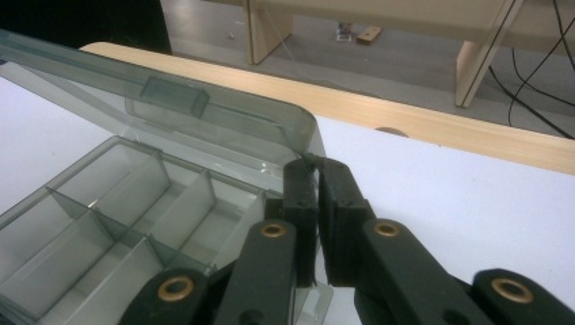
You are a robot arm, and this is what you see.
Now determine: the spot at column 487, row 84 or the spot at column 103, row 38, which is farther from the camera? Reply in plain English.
That would be the spot at column 487, row 84.
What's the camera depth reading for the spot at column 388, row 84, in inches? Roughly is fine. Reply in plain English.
Close to 66 inches.
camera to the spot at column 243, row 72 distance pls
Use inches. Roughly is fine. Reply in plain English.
Estimated at 18 inches.
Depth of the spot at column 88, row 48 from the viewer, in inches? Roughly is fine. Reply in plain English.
The depth is 20 inches.
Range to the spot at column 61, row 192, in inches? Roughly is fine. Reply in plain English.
Its depth is about 9 inches.
